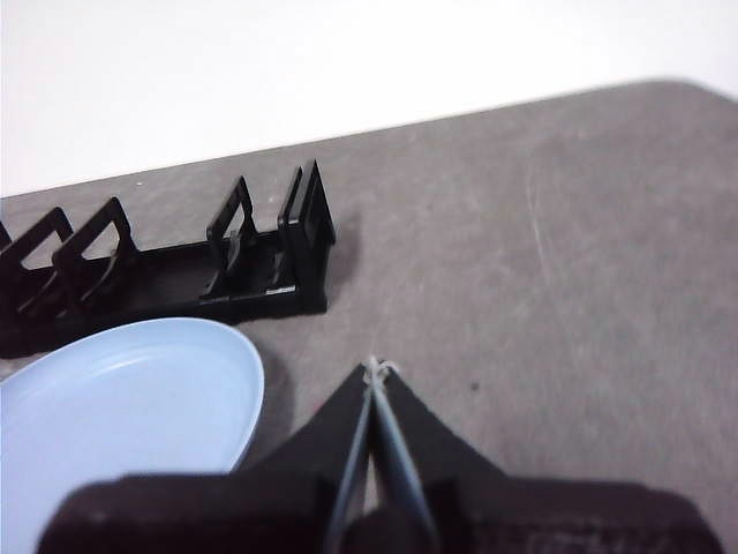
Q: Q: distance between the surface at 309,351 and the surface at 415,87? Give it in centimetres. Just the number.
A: 48.5
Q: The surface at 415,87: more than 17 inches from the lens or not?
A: Yes
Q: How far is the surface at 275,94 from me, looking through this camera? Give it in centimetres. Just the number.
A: 71.1
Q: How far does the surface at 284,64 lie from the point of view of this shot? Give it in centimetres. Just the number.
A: 69.2
